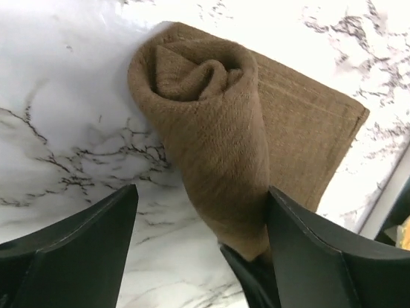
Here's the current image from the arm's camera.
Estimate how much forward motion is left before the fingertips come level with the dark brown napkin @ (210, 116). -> About 0.7cm along the axis.
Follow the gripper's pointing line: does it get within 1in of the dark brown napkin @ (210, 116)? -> Nope
